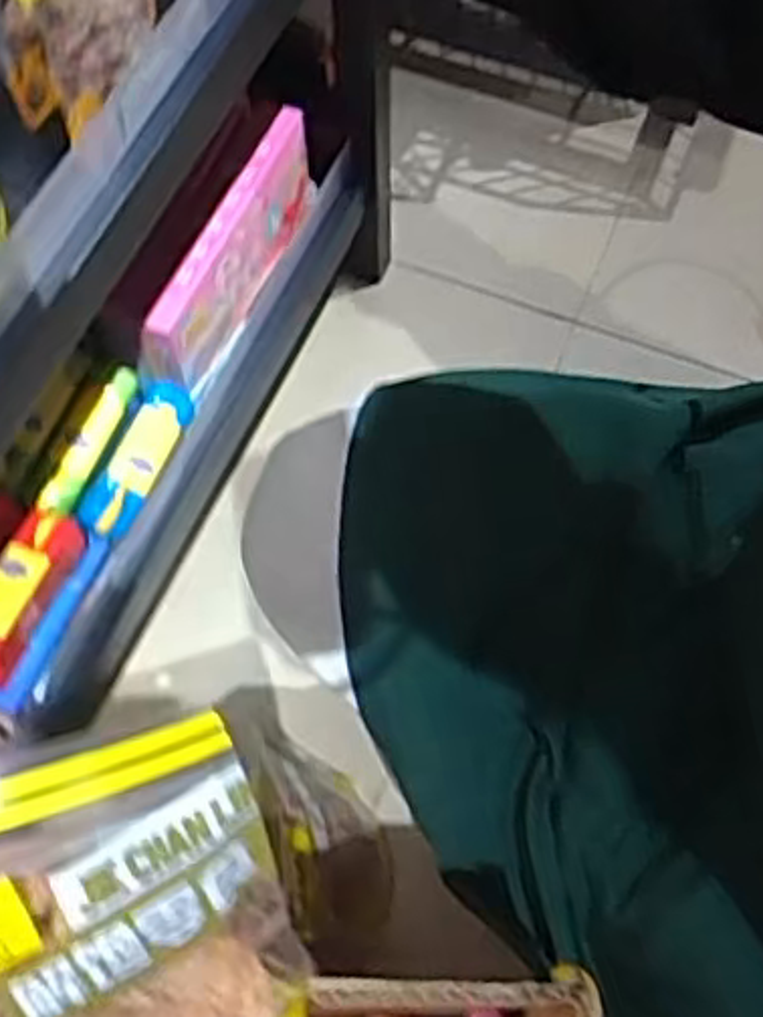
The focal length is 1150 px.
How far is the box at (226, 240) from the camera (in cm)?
76.6
